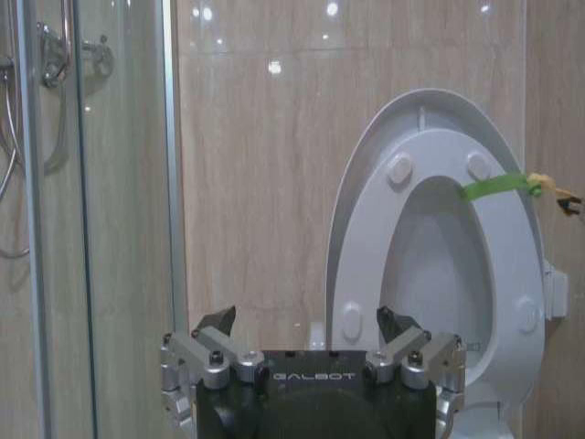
<question>How far does the spot at (147, 93) lie from the point of view of this shot? Roughly is fine. Say it as you would aloud.</question>
<answer>eight hundred twenty-two millimetres</answer>
<question>How far is the spot at (39, 253) from where the picture was taken? Roughly is fine. Say it as you would aloud.</question>
<answer>four hundred ninety-one millimetres</answer>
<question>Is it the spot at (123, 416) or the spot at (197, 139) that's farther from the camera?</question>
<answer>the spot at (197, 139)</answer>
<question>Taking 400 millimetres as the threshold, is the spot at (217, 220) beyond it from the camera?</question>
<answer>yes</answer>
<question>How far off is the spot at (403, 50) from whoever took this picture? Roughly is fine. Say it as you would aloud.</question>
<answer>nine hundred twenty-seven millimetres</answer>
<question>In this picture, how far from the camera is the spot at (473, 58)? Roughly is fine. Say it as you would aloud.</question>
<answer>nine hundred twenty-three millimetres</answer>
